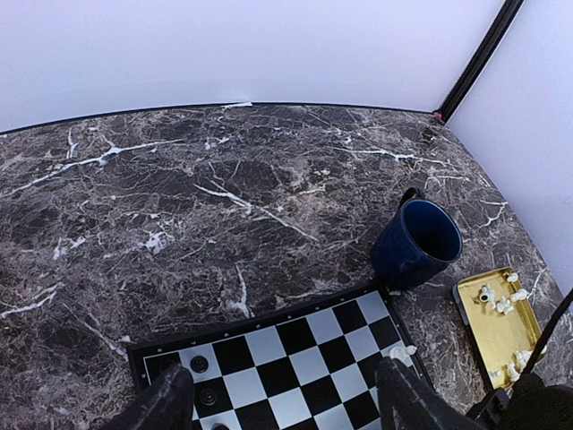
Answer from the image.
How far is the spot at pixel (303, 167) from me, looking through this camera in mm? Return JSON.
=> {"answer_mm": 449}
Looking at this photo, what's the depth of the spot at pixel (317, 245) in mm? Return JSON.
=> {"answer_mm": 372}
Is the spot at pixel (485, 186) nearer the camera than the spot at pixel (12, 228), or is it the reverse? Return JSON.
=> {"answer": "spot at pixel (12, 228)"}
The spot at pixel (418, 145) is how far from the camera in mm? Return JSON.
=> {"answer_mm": 584}
